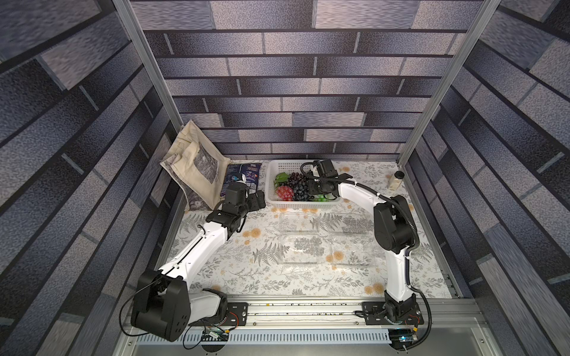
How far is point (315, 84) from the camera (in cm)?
94.6
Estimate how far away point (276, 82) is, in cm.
93.6
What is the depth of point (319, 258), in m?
0.886
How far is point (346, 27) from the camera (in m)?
0.781
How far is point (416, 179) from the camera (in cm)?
114.9
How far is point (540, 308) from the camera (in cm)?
58.2
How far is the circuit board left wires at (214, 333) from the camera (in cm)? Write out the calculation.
Edge pixels: (201, 332), (228, 334)
Real span ≈ 9.0 cm
Apparent span = √((228 − 201)² + (334 − 332)²) = 27 px
Focal length ≈ 220 px
Depth = focal length × real span / apparent span = 220 × 9.0 / 27 = 73.3 cm
